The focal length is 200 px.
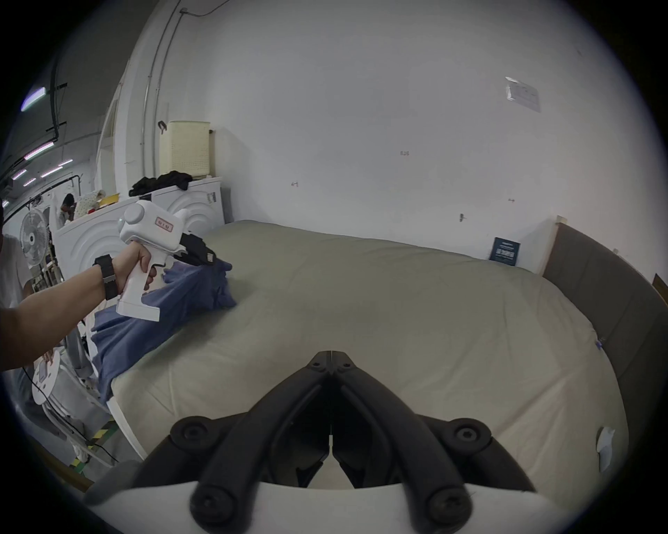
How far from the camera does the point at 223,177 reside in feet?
4.388

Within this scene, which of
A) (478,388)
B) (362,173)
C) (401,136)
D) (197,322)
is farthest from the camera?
(362,173)

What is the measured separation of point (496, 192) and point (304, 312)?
1.055 metres

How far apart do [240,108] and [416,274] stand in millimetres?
1588

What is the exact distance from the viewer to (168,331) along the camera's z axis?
31.5 cm

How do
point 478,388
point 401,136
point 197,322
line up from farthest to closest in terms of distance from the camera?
point 401,136
point 197,322
point 478,388

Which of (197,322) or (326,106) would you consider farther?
(326,106)

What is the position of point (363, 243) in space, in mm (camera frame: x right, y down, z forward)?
(138, -114, 932)

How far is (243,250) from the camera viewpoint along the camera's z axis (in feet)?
2.685

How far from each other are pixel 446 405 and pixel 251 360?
1.225 feet

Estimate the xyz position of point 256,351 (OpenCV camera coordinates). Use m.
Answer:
(-0.157, 0.171, 0.361)

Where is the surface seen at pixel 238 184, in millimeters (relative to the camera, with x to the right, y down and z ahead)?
(-726, -632, 1312)

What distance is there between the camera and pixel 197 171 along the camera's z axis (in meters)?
1.165

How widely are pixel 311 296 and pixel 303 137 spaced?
0.968m

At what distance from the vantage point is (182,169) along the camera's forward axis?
1.033 meters

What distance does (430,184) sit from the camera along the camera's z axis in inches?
34.03

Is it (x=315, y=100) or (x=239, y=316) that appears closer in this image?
(x=239, y=316)

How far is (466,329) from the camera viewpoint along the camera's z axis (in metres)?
0.410

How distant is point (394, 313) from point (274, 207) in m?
1.100

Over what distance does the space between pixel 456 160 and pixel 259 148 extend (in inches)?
47.35

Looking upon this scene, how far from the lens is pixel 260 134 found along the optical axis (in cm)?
107.7

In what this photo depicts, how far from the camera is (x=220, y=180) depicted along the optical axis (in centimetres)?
121.0
